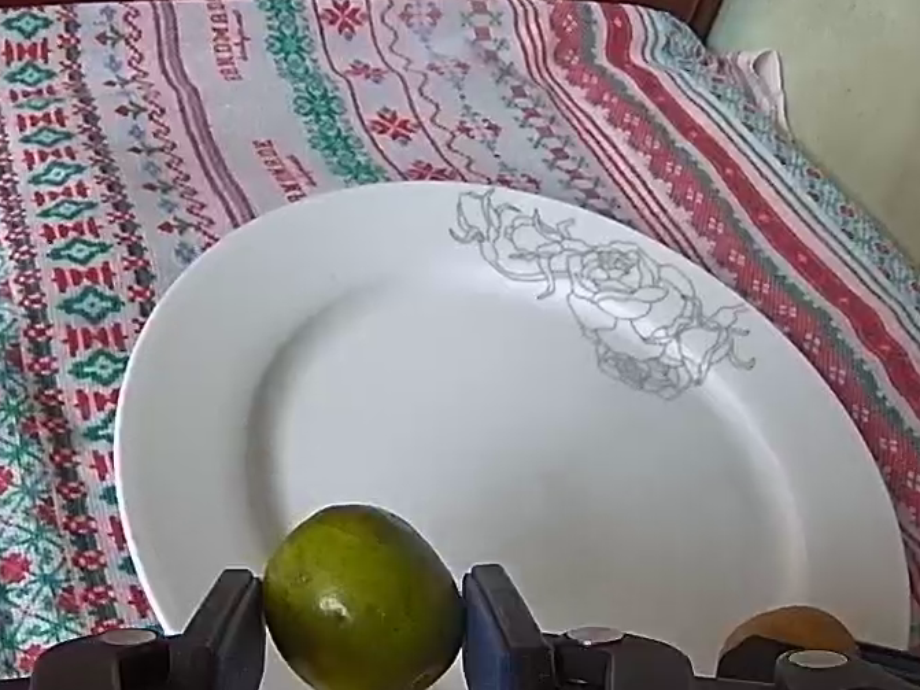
| the green fruit width estimate | 3.0 cm |
| less depth (the green fruit vs the white plate) | the green fruit |
| range the white plate located at <517, 373> to the green fruit located at <357, 597> | 14.6 cm |
